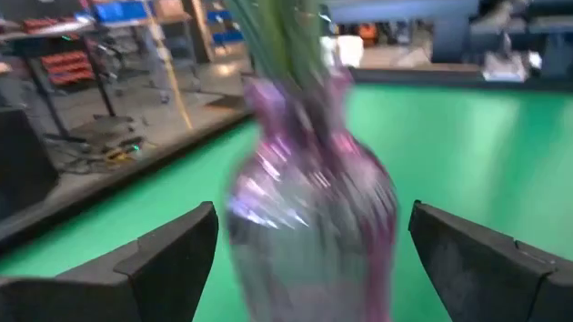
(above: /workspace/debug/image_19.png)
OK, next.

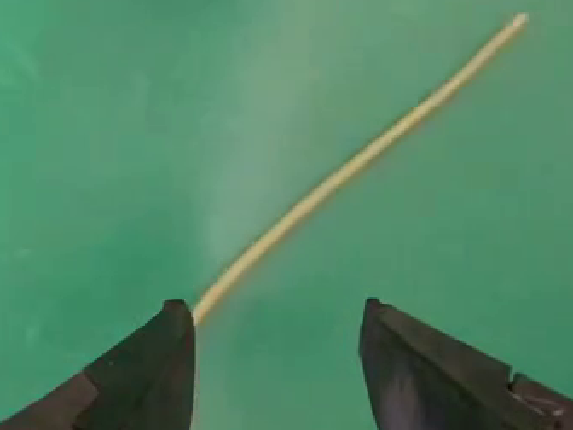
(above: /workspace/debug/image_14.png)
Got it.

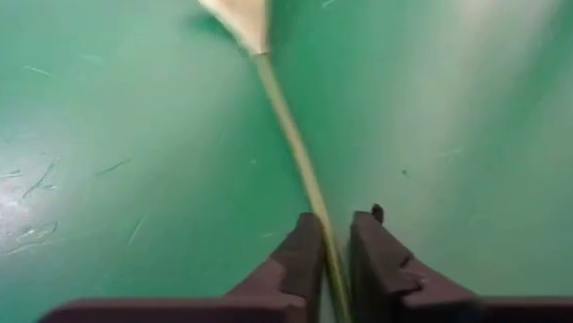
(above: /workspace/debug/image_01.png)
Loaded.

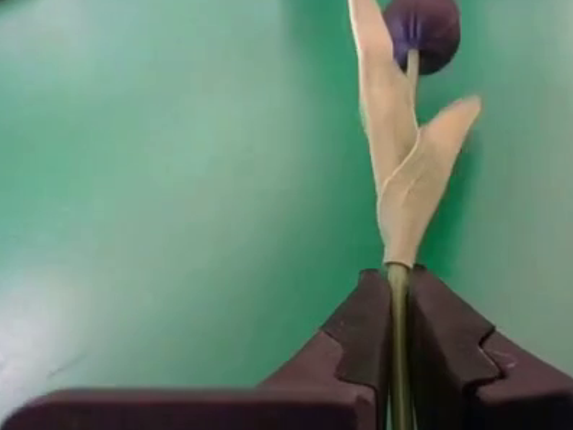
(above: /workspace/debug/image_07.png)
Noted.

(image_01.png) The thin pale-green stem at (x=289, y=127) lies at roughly 12.9 cm from the camera.
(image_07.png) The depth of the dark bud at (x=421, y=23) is 18.2 cm.
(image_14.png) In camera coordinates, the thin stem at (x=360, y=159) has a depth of 18.9 cm.
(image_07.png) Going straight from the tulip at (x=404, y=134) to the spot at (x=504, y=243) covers 4.8 cm.
